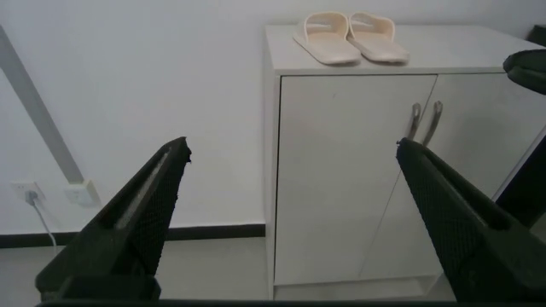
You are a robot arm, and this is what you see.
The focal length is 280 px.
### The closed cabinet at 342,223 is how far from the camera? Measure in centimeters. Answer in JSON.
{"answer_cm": 52.2}

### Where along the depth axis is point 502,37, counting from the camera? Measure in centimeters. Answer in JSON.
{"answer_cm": 49.6}

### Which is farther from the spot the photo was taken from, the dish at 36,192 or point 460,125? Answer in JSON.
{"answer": null}

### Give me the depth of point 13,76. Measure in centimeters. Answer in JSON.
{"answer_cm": 51.5}

